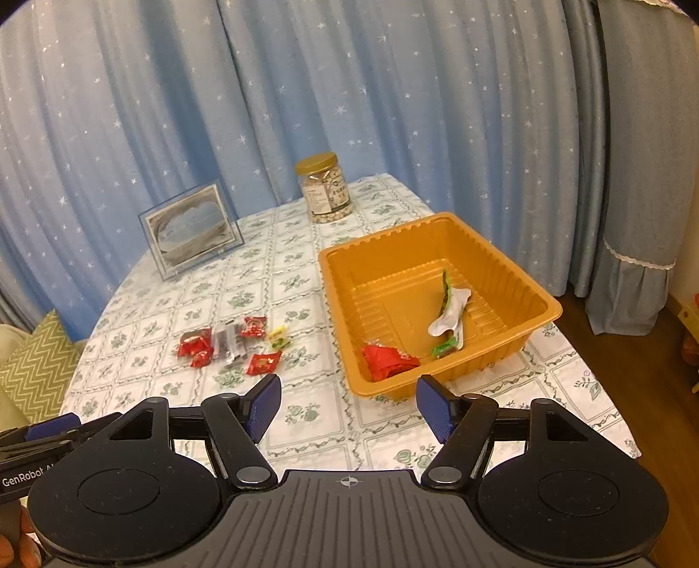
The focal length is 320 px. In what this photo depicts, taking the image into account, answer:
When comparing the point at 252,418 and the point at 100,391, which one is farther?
the point at 100,391

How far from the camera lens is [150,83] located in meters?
0.650

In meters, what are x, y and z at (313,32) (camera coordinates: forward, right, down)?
(0.661, -0.094, -0.738)

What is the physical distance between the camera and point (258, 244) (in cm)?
72.1

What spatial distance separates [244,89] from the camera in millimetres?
726

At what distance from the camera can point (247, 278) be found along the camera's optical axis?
60.5cm

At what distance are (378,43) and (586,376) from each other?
98.2 centimetres

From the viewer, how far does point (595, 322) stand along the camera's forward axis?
1.159m

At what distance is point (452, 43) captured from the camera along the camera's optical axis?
27.10 inches

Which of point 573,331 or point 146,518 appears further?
point 573,331

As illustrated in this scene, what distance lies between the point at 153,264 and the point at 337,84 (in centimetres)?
71.9

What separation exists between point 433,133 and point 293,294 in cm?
76.2

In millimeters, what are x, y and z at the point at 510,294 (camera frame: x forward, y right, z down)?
(341, 185, -10)

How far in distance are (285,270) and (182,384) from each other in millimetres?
275

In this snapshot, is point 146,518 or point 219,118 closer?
point 146,518

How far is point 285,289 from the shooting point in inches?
21.34

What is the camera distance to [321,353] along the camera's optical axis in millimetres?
408

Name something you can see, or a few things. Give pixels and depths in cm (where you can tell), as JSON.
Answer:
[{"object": "green-white wrapper", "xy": [450, 313], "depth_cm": 36.4}, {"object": "red packet", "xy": [387, 361], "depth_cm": 31.7}, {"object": "wooden floor", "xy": [634, 363]}, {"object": "green zigzag cushion", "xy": [35, 367]}]
